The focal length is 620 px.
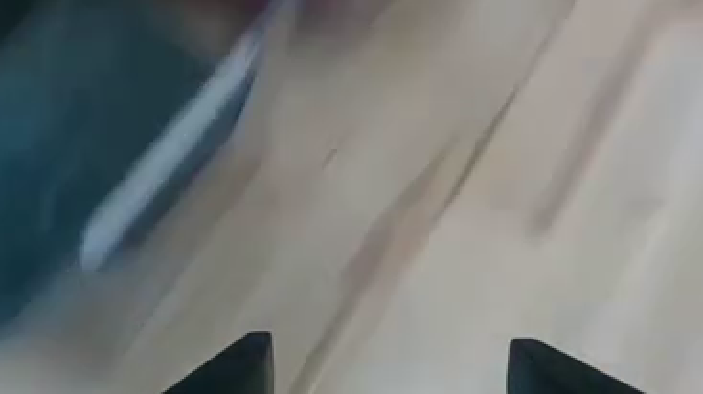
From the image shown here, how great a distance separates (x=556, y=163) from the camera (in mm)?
277

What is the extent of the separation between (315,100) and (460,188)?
2.91 inches

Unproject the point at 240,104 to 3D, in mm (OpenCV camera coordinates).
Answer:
(-48, -40, 271)

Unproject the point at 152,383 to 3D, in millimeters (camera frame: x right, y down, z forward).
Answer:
(-74, 69, 224)

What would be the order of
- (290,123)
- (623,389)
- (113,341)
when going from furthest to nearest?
(290,123) > (113,341) > (623,389)

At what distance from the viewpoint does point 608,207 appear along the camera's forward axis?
10.69 inches

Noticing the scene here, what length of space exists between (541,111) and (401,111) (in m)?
0.06

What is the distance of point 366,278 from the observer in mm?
248

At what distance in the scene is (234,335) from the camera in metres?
0.23

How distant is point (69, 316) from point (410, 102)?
16.7cm

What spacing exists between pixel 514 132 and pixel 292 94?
0.10 m

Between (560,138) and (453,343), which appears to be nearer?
(453,343)

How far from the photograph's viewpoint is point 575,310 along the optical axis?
0.25m

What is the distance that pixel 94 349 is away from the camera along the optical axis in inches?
8.92

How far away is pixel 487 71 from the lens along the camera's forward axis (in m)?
0.29

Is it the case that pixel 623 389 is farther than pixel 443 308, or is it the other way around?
pixel 443 308

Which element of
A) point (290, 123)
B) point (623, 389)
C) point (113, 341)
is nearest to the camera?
point (623, 389)

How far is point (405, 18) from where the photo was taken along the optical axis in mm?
297

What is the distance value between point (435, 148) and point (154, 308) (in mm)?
135

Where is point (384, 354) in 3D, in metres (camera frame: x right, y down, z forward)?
(0.013, 0.061, 0.237)

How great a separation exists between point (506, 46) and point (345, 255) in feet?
0.42

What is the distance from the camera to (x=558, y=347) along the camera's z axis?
9.67 inches

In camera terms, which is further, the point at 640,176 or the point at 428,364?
the point at 640,176
